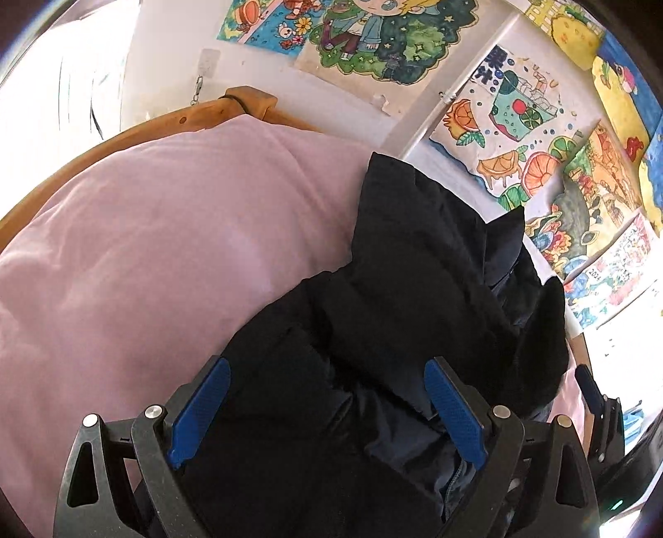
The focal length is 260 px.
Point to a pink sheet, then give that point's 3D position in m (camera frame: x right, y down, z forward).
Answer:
(166, 248), at (-0.107, -0.026, 0.144)

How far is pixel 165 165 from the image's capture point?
17.5 centimetres

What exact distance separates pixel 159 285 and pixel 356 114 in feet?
1.60

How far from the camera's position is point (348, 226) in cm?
26.5

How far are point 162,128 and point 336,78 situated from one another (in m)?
0.34

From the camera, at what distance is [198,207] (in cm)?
17.2

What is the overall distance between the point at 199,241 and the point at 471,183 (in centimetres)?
51.2

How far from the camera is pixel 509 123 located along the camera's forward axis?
318 millimetres

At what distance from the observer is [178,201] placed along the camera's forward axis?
165 millimetres

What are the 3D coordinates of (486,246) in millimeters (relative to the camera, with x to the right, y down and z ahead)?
(232, -61, 317)

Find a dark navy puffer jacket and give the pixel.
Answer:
(414, 290)

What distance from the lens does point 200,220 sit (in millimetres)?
168

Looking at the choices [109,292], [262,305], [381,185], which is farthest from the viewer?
[381,185]

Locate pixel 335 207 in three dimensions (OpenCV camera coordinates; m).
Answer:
(0.008, -0.088, 0.270)

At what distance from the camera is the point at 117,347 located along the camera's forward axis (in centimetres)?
10.2

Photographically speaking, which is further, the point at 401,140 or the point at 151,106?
the point at 151,106

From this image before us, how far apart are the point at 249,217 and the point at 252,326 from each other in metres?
0.10

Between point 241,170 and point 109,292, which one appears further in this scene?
point 241,170

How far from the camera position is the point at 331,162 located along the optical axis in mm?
290
